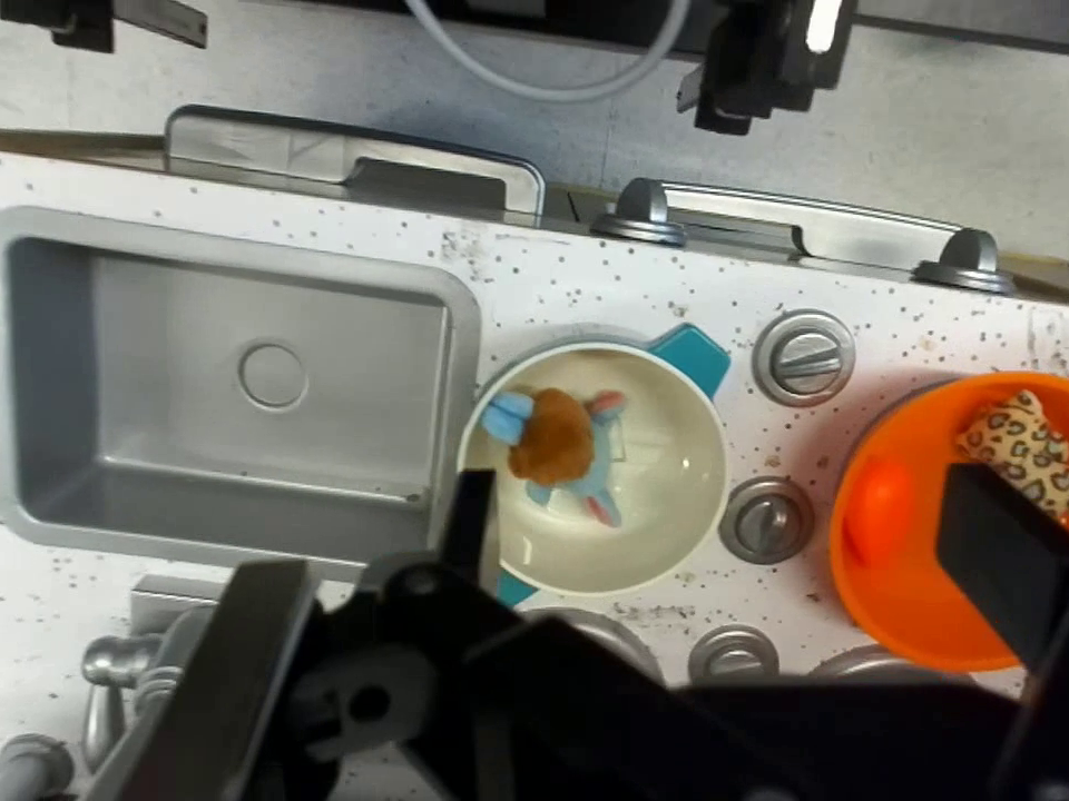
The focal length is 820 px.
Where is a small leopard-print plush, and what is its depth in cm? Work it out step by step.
Pixel: (1009, 441)
Endpoints: (986, 408), (1068, 511)
Size in pixels = sqrt((1068 - 986)^2 + (511 - 408)^2) = 132 px
Physical size ≈ 6.5 cm
Depth = focal length * physical size / size in pixels = 820 * 6.5 / 132 = 40.4 cm
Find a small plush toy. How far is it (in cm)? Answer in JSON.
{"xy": [553, 426], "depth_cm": 37.7}
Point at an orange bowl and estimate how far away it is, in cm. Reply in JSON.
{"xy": [904, 602], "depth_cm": 44.2}
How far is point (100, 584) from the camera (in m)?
0.471
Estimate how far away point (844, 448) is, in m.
0.457
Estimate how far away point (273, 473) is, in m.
0.495
